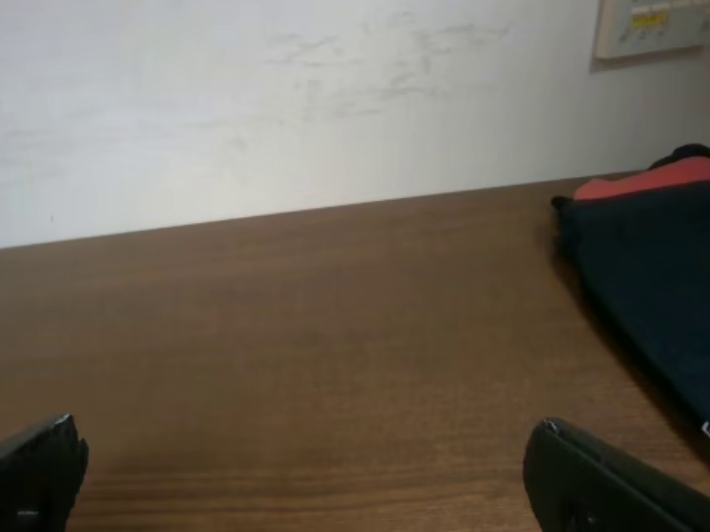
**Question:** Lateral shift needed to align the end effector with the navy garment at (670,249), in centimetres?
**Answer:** 29.5 to the right

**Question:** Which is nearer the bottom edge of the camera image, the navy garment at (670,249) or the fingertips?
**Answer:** the fingertips

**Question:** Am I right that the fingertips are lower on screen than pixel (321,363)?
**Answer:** yes

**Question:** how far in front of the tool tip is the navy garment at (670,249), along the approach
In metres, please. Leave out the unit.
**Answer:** 0.286

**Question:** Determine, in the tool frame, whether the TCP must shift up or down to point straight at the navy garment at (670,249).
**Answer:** down

